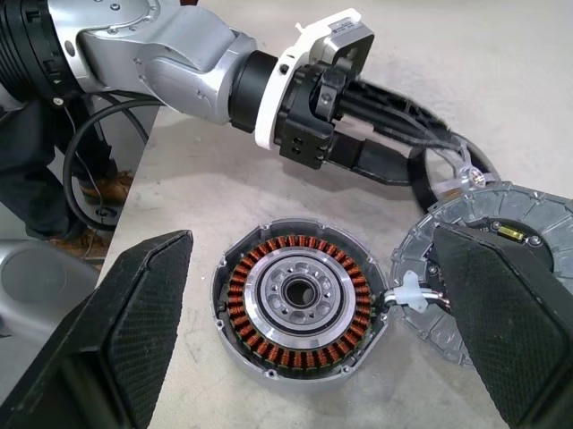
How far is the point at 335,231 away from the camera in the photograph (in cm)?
21.2

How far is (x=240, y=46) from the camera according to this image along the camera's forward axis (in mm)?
203

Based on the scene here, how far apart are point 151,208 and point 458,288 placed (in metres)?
0.213

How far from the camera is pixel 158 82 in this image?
0.665 ft

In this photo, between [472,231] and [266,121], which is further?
[266,121]

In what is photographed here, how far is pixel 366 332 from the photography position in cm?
17.8

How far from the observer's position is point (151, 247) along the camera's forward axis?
0.081m

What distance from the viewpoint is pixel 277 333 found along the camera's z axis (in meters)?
0.175

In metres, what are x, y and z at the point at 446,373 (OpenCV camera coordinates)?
(0.085, 0.084, 0.181)

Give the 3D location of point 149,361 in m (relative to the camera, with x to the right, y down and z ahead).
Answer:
(-0.027, 0.030, 0.071)

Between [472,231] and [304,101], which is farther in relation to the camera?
[304,101]

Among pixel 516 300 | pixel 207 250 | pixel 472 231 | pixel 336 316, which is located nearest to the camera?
pixel 516 300

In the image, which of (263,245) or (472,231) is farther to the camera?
(263,245)

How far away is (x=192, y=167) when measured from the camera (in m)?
0.277

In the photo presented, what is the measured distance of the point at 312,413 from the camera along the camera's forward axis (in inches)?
6.58

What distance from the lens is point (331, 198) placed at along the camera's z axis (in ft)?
0.842

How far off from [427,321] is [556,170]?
209 mm

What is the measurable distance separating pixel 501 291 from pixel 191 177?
0.767 ft

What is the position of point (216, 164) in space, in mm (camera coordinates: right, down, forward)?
(-53, -38, 280)

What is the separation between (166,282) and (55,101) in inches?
7.91

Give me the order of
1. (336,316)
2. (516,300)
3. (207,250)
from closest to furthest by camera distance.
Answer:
(516,300) → (336,316) → (207,250)

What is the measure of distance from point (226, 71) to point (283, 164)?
10.0 centimetres

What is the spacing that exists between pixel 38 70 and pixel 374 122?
7.76 inches
